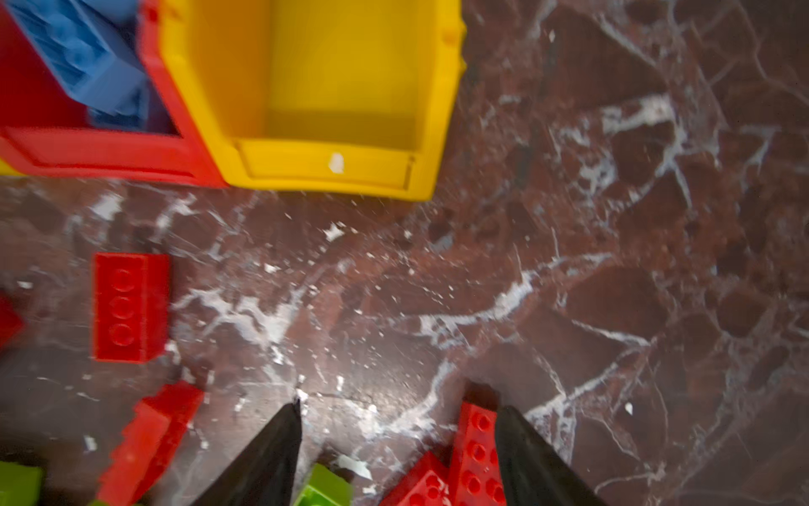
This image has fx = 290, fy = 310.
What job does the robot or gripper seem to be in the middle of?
Sorting toy bricks into bins

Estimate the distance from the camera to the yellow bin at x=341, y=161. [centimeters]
around 15.5 centimeters

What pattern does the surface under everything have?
Brown marble-like with pale veins

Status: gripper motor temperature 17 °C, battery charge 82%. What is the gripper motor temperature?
The gripper motor temperature is 17 °C.

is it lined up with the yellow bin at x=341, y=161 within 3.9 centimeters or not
nope

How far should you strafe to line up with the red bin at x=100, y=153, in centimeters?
16.1 centimeters to the left

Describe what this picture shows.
A gripper's dark fingers reach over a brown, marble-patterned surface scattered with red and green toy bricks, with a yellow bin and a red bin holding blue bricks at the top.

